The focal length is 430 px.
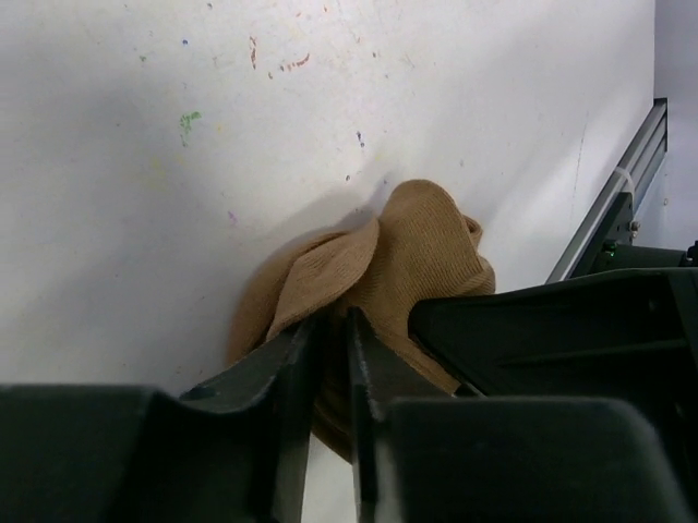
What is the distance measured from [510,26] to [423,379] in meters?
0.229

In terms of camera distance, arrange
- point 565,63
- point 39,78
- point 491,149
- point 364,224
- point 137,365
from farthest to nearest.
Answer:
1. point 565,63
2. point 491,149
3. point 364,224
4. point 137,365
5. point 39,78

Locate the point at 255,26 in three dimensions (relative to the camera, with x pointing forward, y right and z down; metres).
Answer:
(0.128, -0.028, -0.072)

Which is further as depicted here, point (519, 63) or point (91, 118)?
point (519, 63)

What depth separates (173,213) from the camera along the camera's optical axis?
11.8cm

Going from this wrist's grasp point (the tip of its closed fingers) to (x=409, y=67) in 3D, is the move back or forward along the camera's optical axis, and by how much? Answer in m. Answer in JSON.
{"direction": "forward", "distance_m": 0.030}

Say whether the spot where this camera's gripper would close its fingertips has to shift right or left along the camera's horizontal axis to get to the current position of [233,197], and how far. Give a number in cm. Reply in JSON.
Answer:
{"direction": "left", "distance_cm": 2.9}

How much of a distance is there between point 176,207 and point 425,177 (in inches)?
4.67

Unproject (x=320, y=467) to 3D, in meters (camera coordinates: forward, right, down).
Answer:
(0.175, -0.011, 0.084)

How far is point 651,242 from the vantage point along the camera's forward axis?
587mm

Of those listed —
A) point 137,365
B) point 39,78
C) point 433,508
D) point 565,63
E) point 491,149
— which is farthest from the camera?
point 565,63

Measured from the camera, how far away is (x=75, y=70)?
9.8cm

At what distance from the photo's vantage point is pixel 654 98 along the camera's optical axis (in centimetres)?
52.5

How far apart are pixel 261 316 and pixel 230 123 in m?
0.060

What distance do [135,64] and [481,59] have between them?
0.175m

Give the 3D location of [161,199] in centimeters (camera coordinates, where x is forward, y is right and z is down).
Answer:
(11.5, -5.0, -1.8)

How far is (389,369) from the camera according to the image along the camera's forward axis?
0.293 feet

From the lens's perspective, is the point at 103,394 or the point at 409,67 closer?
the point at 103,394

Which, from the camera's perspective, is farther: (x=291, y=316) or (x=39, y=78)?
(x=291, y=316)

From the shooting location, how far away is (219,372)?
0.135 meters

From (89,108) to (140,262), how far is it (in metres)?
0.039

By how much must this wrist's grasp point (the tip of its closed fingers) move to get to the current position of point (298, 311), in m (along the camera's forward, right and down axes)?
(-0.023, -0.009, -0.004)

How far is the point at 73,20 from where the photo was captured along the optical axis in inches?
3.79

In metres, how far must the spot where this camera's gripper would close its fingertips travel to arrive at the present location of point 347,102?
0.078

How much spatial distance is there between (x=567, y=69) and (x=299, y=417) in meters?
0.315

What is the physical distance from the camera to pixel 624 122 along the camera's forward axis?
418 millimetres

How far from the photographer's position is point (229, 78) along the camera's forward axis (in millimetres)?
124
